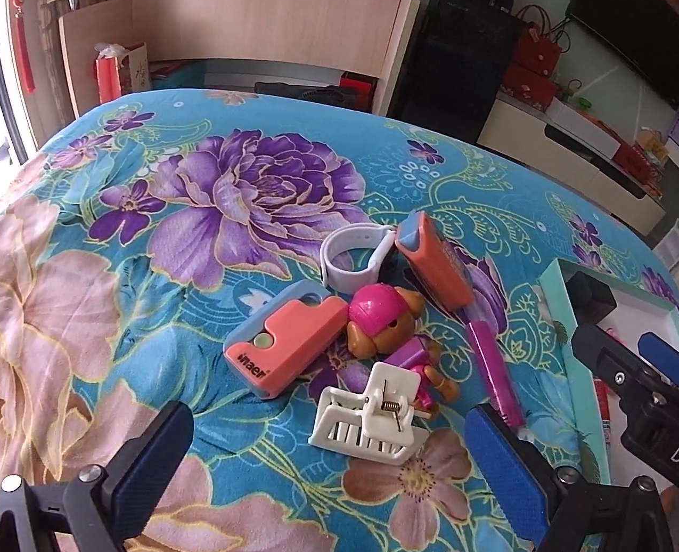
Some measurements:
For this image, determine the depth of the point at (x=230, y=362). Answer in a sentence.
The distance between the lens and the point at (x=230, y=362) is 15.3 centimetres.
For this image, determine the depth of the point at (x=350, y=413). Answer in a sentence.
The distance between the lens and the point at (x=350, y=413) is 13.1 centimetres.
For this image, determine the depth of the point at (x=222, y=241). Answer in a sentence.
The distance between the lens and the point at (x=222, y=241) is 22.2 centimetres.
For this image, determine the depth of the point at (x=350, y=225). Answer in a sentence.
The distance between the lens and the point at (x=350, y=225) is 23.3 centimetres.
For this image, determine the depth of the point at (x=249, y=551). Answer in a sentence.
The distance between the lens and the point at (x=249, y=551) is 10.7 centimetres.
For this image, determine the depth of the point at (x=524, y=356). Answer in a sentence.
The distance between the lens and the point at (x=524, y=356) is 21.3 centimetres.
